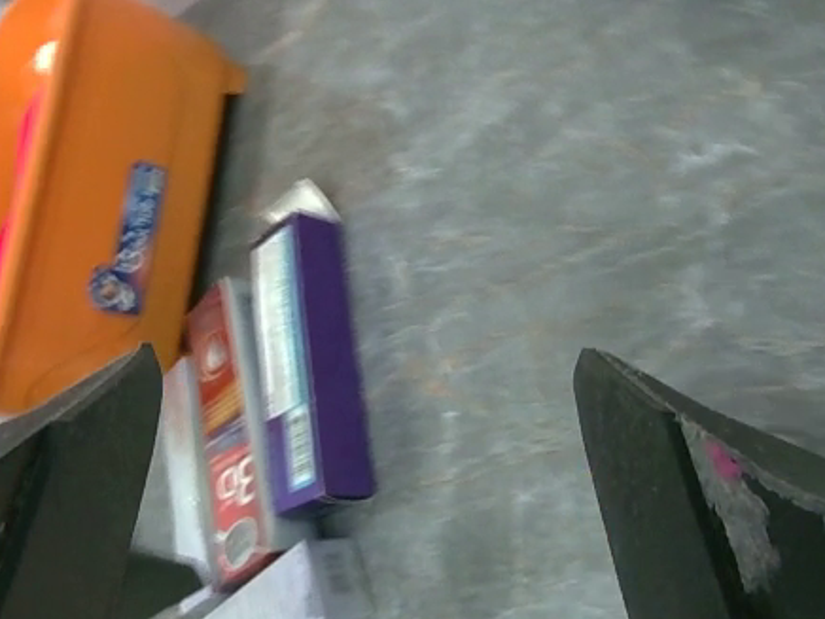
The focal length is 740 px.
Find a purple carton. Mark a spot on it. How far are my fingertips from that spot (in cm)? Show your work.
Where the fingertips would meet: at (367, 370), depth ≈ 14.9 cm
Purple carton: at (318, 449), depth ≈ 41.3 cm
Ahead = object depth - fingertip depth = 41.3 - 14.9 = 26.4 cm
Right of the fingertips ≈ -3.1 cm
Down from the fingertips ≈ 8.1 cm
Straight-line distance = √(ahead² + right² + down²) = √(26.4² + (-3.1)² + 8.1²) = 27.8 cm
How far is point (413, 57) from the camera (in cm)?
49.2
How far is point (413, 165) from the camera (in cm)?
46.7
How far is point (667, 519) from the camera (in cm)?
10.4
